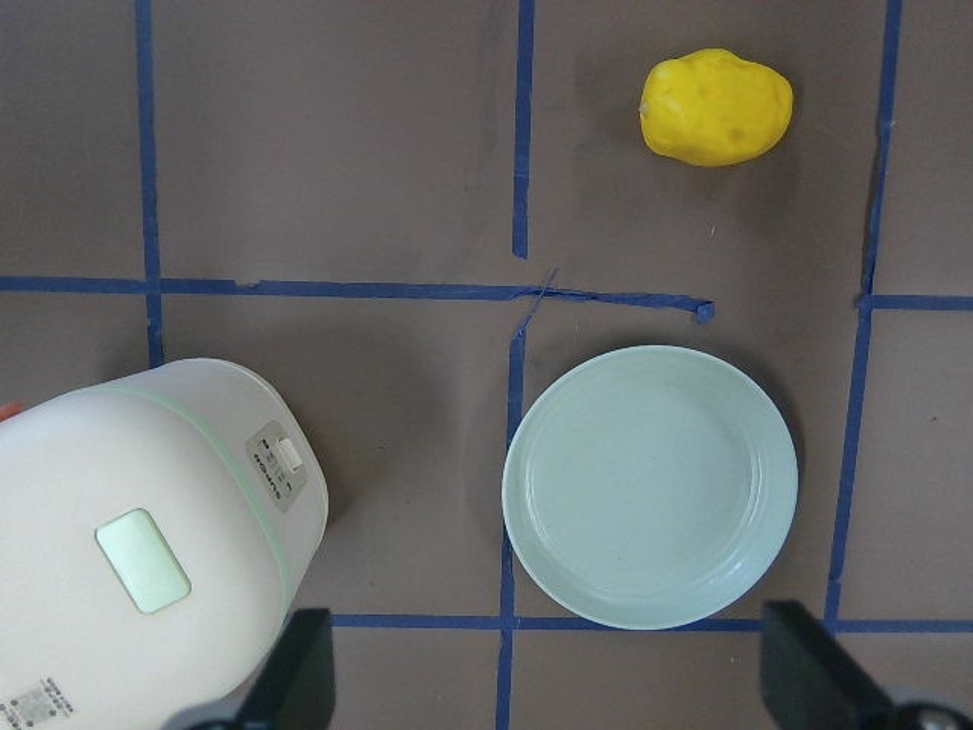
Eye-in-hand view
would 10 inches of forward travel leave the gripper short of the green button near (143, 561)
No
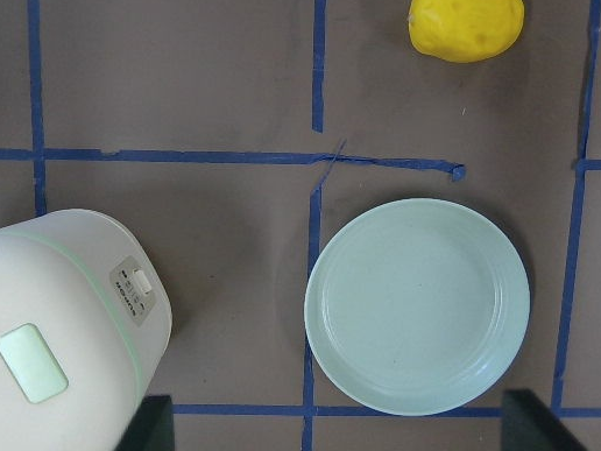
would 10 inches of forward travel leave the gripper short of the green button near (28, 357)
No
